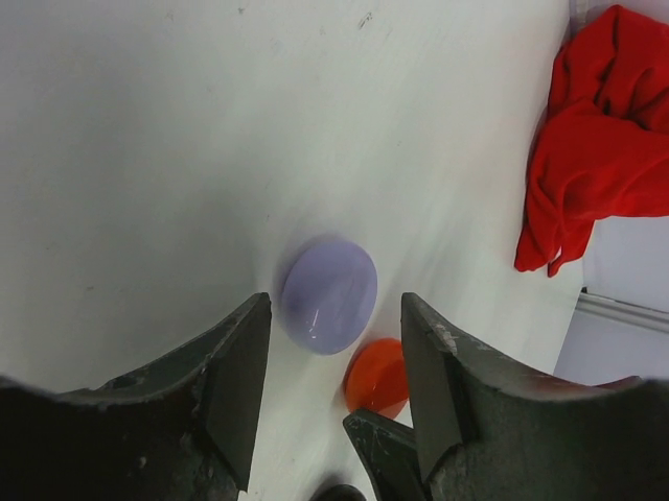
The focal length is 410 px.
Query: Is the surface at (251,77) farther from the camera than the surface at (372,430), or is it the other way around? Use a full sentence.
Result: When the surface at (251,77) and the surface at (372,430) are compared by camera distance, the farther is the surface at (372,430).
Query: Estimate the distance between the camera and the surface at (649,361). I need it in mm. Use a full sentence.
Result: The distance between the lens and the surface at (649,361) is 741mm.
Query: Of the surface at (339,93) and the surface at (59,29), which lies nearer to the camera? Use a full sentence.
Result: Between the surface at (339,93) and the surface at (59,29), the one closer to the camera is the surface at (59,29).
